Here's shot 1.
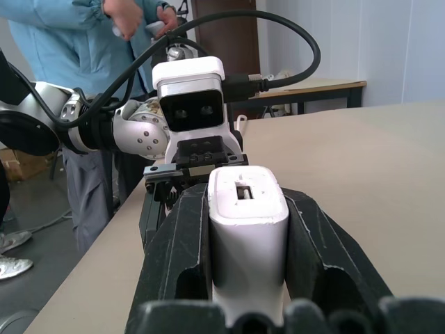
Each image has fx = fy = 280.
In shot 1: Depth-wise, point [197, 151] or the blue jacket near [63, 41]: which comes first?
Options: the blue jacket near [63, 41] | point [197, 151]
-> point [197, 151]
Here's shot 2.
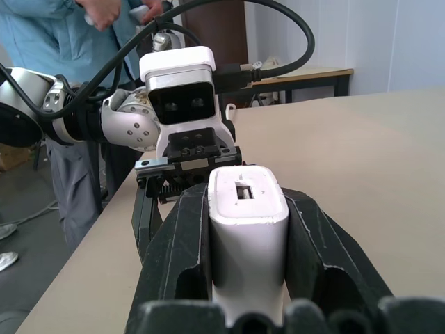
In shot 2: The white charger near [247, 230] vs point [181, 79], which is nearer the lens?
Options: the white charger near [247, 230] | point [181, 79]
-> the white charger near [247, 230]
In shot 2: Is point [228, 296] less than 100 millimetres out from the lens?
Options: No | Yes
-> Yes
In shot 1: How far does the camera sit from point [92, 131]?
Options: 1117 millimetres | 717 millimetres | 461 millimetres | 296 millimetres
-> 296 millimetres
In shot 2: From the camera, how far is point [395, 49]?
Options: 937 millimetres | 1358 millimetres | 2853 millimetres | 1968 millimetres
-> 937 millimetres
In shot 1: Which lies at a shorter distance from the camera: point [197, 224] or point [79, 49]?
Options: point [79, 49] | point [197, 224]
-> point [197, 224]
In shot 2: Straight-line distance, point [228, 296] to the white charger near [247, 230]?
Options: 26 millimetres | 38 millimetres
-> 26 millimetres
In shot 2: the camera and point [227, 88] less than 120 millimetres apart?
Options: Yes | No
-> No
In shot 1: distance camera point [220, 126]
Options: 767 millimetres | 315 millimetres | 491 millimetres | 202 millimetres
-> 202 millimetres
